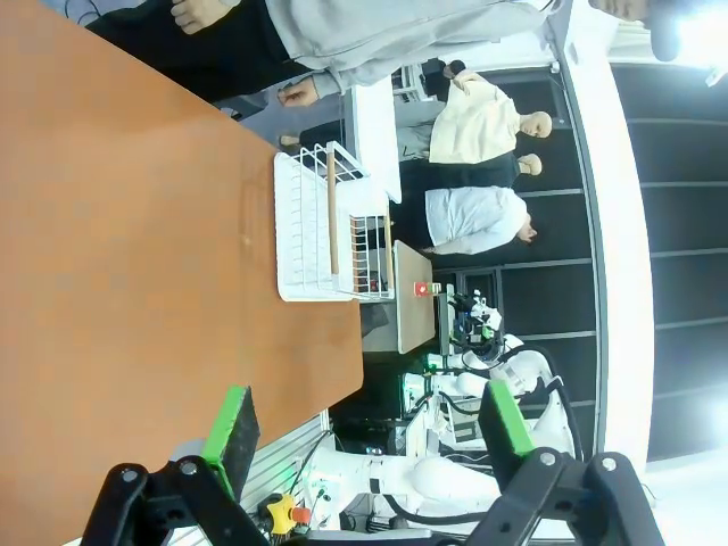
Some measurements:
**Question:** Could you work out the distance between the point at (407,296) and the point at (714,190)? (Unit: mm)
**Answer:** 3447

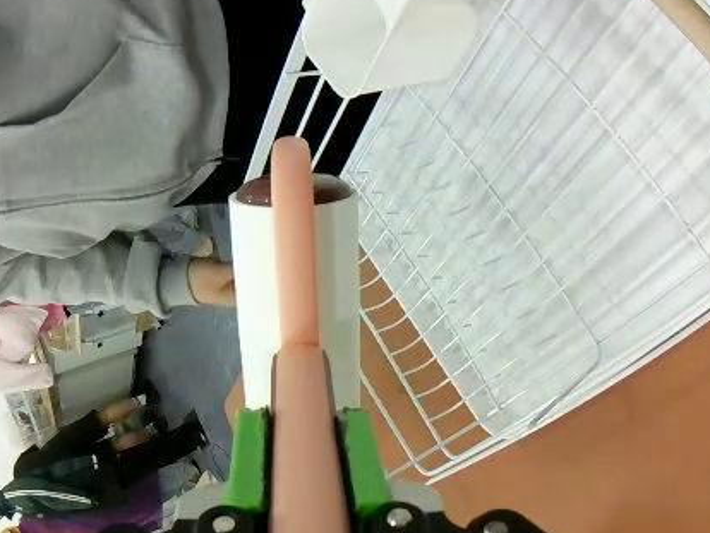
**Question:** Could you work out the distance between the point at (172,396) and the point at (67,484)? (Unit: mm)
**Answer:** 1245

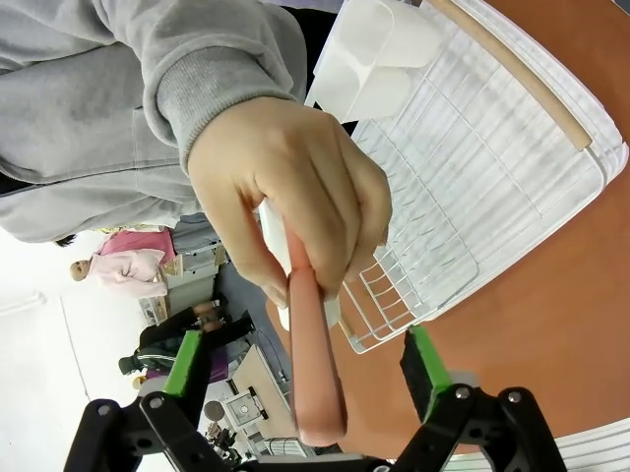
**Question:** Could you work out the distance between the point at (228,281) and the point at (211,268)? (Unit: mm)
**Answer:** 526

